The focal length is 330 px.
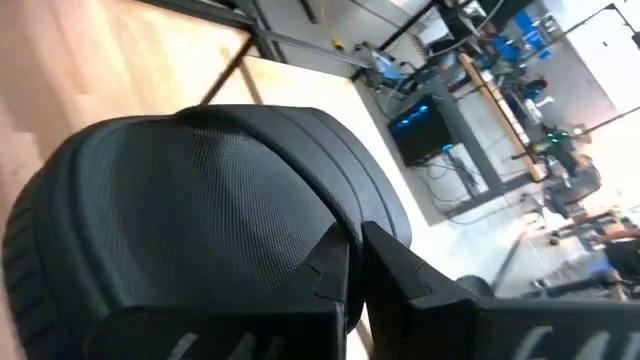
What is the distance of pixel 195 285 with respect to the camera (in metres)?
0.100

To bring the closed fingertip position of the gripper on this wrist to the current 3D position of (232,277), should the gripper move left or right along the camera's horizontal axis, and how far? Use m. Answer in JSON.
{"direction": "left", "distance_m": 0.042}

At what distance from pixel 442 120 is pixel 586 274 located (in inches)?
77.41

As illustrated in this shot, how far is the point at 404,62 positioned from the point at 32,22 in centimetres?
379.1

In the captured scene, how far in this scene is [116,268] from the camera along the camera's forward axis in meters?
0.087

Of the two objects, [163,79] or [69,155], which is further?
[163,79]

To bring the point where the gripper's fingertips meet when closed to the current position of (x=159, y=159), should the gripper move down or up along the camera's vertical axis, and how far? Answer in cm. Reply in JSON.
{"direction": "up", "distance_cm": 2.6}

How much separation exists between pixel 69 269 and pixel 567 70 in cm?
428.9

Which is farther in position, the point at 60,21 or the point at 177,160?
the point at 60,21

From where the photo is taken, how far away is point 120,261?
90 millimetres

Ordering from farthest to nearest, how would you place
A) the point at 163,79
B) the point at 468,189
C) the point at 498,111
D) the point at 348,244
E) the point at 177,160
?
the point at 468,189 > the point at 498,111 > the point at 163,79 > the point at 177,160 > the point at 348,244

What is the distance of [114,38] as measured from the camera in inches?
15.98

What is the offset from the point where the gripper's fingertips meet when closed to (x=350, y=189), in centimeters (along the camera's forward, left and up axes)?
(0.2, 0.2, 1.5)

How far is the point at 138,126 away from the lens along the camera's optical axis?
117 millimetres

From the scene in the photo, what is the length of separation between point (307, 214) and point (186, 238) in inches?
1.69

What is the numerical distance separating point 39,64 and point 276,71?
242mm

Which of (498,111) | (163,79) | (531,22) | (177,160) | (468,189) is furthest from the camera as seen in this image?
(531,22)

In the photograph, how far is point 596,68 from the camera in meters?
3.232

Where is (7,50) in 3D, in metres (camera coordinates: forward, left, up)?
(0.315, 0.313, 0.126)

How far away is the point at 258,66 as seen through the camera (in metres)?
0.335

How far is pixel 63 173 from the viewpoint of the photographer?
93mm

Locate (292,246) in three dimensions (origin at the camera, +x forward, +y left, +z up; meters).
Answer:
(0.117, 0.012, -0.024)

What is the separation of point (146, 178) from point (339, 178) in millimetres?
65

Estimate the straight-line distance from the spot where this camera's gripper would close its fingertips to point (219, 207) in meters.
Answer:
0.050

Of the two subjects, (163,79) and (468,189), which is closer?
(163,79)

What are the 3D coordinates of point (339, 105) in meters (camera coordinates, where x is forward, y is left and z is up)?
(0.417, -0.017, 0.095)

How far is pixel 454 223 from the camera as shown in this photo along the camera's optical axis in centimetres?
312.9
